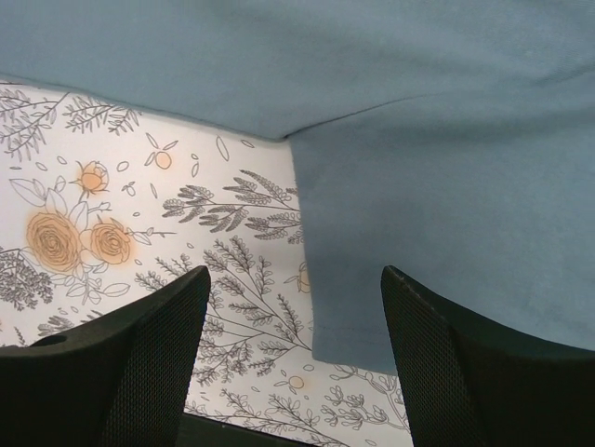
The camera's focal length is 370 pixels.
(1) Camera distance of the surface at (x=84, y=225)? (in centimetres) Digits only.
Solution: 21.7
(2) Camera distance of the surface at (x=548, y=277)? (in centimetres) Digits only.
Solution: 16.9
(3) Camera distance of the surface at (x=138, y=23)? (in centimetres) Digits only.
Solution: 17.5
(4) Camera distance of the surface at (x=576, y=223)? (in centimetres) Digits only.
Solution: 16.0
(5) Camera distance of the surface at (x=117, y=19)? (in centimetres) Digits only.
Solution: 17.6
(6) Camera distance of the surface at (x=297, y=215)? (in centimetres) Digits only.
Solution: 18.6
